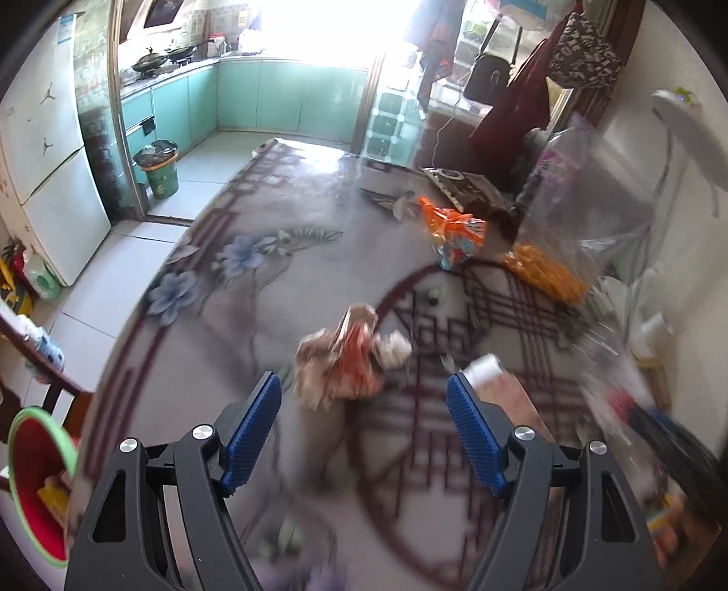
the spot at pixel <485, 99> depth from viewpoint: 25.2 in.
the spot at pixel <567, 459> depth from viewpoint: 2.4 in.
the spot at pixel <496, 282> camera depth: 13.9 in.
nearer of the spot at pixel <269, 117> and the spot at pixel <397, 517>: The spot at pixel <397, 517>.
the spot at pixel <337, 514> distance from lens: 6.6 in.
